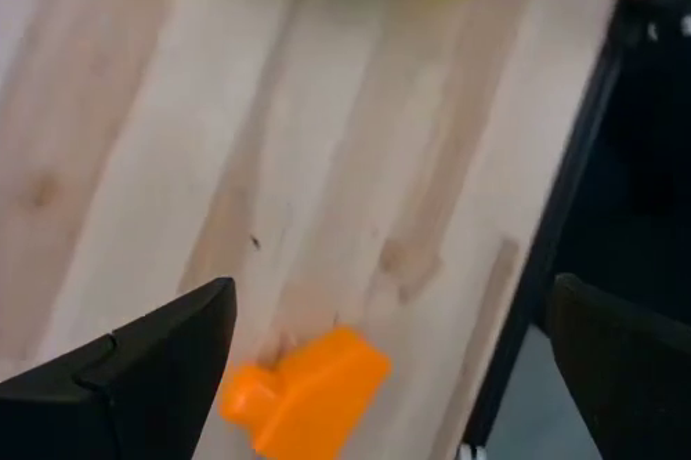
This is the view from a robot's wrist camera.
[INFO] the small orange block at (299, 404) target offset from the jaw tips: left: 3 centimeters, down: 9 centimeters, forward: 6 centimeters
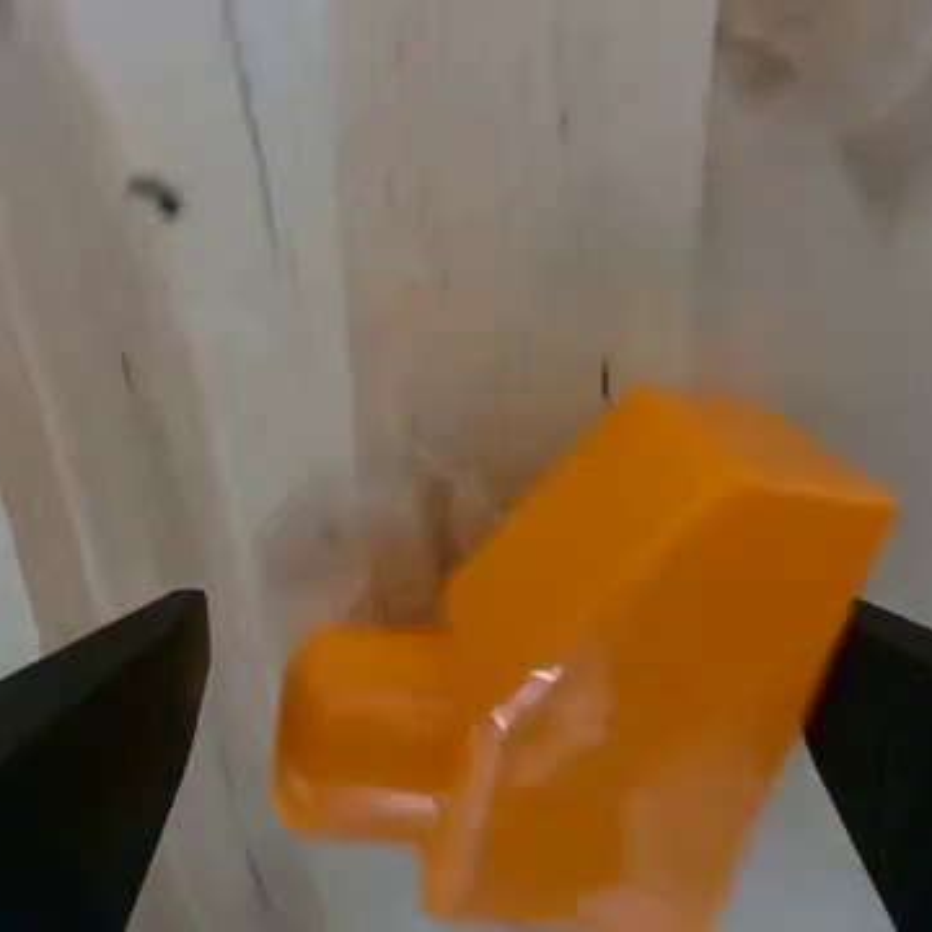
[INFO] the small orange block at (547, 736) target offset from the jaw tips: right: 0 centimeters, down: 0 centimeters, back: 2 centimeters
